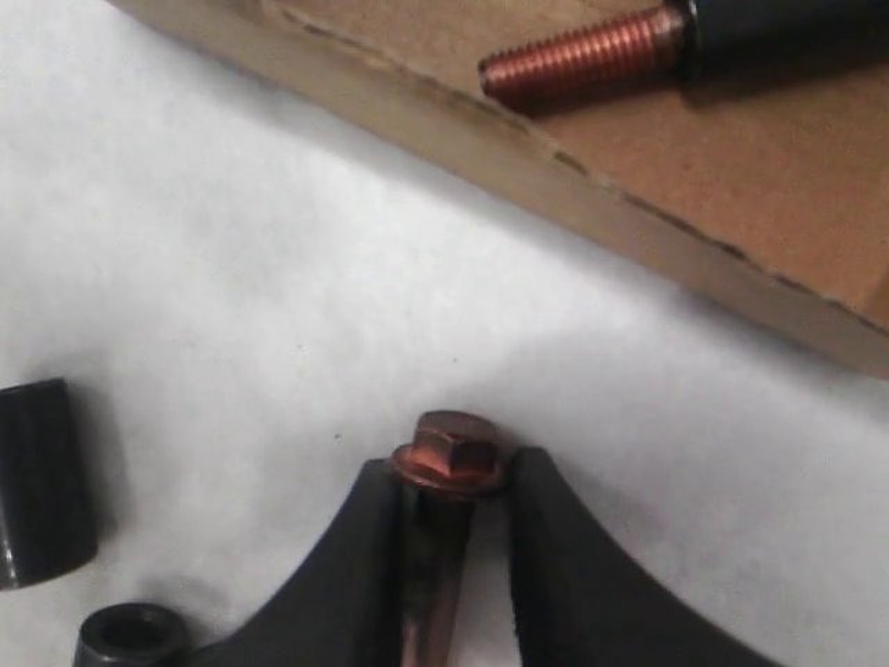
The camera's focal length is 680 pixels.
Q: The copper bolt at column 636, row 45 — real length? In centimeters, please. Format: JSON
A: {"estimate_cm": 3.1}
